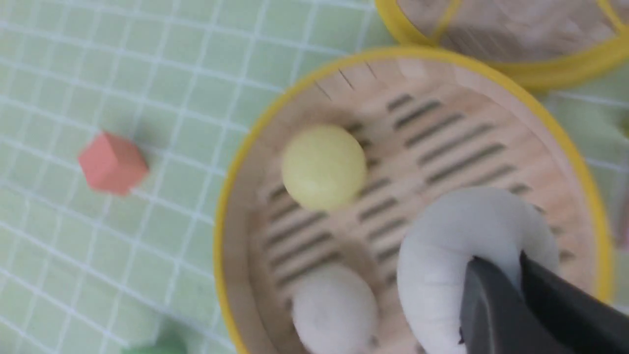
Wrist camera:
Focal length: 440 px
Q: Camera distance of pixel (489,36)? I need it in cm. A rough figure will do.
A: about 28 centimetres
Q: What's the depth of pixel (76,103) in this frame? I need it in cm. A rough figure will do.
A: about 46 centimetres
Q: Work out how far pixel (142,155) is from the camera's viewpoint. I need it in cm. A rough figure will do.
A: about 41 centimetres
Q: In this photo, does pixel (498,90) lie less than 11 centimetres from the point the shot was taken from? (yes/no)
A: no
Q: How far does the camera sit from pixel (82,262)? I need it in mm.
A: about 417 millimetres
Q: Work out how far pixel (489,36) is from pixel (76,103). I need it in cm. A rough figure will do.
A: about 40 centimetres
